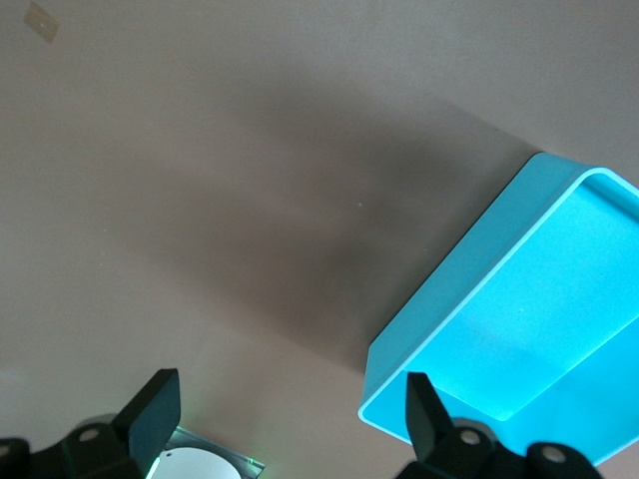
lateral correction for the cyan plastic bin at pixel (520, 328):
right
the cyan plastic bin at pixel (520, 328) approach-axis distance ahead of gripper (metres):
0.279
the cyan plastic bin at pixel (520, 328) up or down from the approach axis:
down
